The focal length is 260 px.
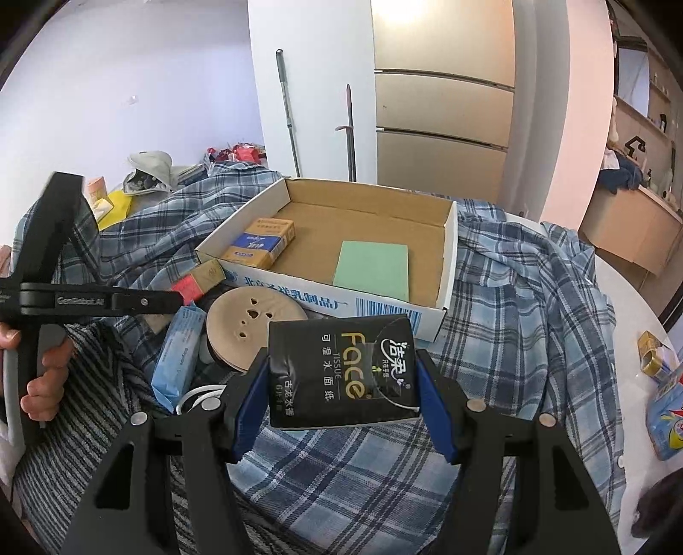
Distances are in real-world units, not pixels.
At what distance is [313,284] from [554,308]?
224 mm

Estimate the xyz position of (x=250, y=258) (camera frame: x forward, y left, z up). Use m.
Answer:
(0.253, 0.091, 0.027)

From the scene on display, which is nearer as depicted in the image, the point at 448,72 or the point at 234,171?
the point at 234,171

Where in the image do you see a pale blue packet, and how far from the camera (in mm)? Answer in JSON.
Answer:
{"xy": [179, 354], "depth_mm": 151}

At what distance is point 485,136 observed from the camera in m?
0.743

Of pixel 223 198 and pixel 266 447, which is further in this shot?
pixel 223 198

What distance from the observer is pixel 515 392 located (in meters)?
0.157

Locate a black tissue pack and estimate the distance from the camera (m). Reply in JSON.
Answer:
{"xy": [341, 371], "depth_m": 0.102}

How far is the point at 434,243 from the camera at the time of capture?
289 mm

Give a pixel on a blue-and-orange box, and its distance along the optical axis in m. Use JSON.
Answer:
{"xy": [260, 240], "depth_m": 0.274}

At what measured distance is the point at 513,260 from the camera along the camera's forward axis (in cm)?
25.0

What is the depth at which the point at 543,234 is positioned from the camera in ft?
1.042

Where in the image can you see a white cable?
(200,395)

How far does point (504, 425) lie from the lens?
62mm

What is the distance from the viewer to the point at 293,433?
0.153m

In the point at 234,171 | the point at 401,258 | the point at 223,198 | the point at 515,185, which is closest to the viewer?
the point at 401,258

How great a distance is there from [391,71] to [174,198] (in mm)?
864

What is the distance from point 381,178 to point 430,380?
108.0cm

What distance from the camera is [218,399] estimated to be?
7.3cm

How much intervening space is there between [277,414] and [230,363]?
8.2 centimetres

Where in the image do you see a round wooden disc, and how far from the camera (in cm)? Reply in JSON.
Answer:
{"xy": [249, 329], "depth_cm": 18.1}

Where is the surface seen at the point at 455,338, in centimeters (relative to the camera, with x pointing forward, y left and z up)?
(20.0, -9.5, -4.5)
